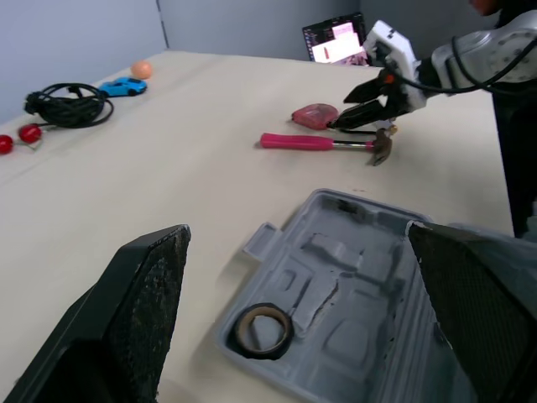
To grasp the black tape roll at x=260, y=310, what opening width is needed? Tell me briefly. Around 4.3 centimeters across.
Between the red tool handle at x=271, y=140 and the black tape roll at x=260, y=310, which is at greater depth? Tell me briefly. the red tool handle
